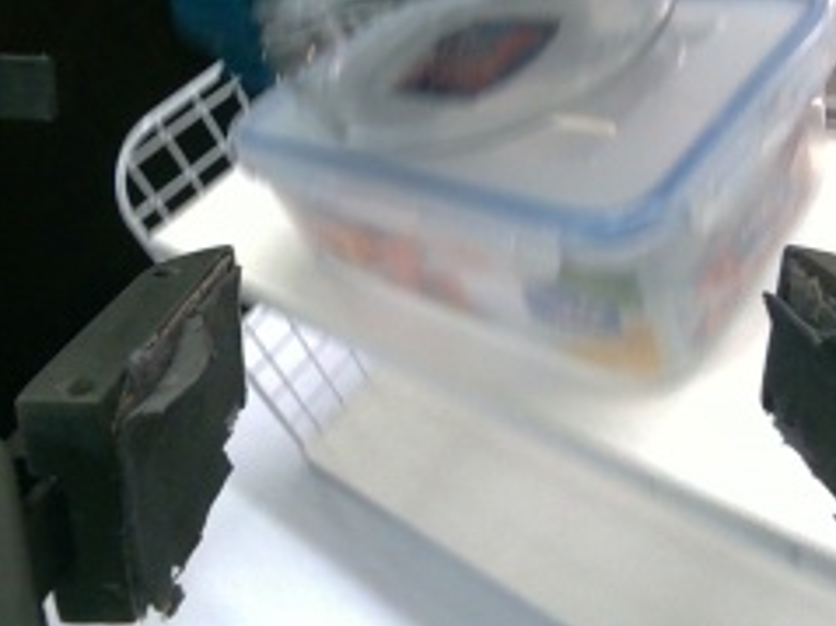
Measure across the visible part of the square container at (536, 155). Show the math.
True size ≈ 20.7 cm
Edge pixels: (238, 156), (811, 186)
Size in the image = √((811 − 238)² + (186 − 156)²) = 574 px
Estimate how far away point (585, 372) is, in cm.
23.1
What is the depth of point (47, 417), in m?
0.067
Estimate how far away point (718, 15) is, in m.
0.238
